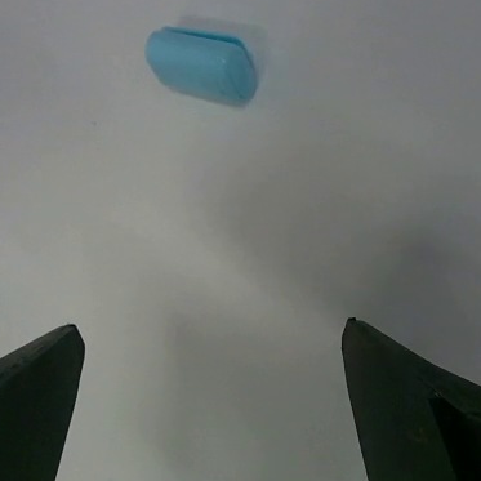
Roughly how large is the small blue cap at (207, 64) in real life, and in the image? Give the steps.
True size ≈ 4.4 cm
Endpoints: (146, 51), (255, 75)
Apparent size = √((255 − 146)² + (75 − 51)²) = 112 px
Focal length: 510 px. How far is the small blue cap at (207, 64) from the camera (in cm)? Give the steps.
Distance = focal length × true size ÷ apparent size = 510 × 4.4 ÷ 112 = 20.0 cm
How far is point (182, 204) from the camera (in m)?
0.21
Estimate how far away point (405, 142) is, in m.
0.16
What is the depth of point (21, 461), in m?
0.11
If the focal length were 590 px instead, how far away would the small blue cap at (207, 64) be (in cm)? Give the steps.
Distance = focal length × true size ÷ apparent size = 590 × 4.4 ÷ 112 = 23.2 cm
